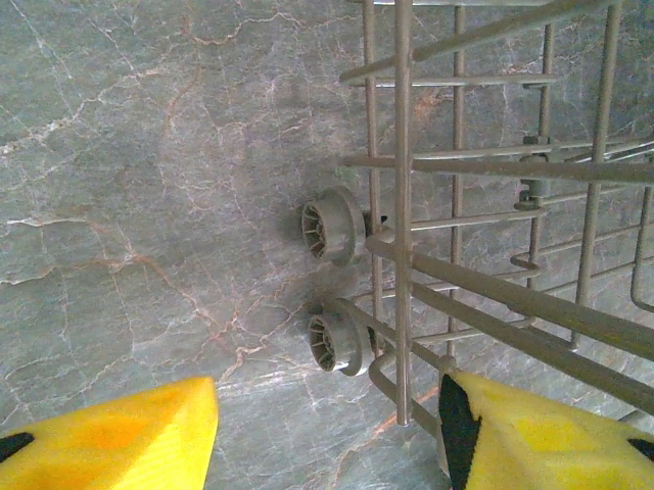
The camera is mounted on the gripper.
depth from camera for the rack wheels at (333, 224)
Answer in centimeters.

approx. 16.5 centimeters

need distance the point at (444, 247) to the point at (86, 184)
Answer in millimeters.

approx. 180 millimeters

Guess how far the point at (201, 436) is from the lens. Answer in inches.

approx. 3.3 inches

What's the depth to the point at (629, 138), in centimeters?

approx. 29.1 centimeters

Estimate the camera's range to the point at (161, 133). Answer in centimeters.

approx. 15.6 centimeters

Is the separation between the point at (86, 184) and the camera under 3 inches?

nope

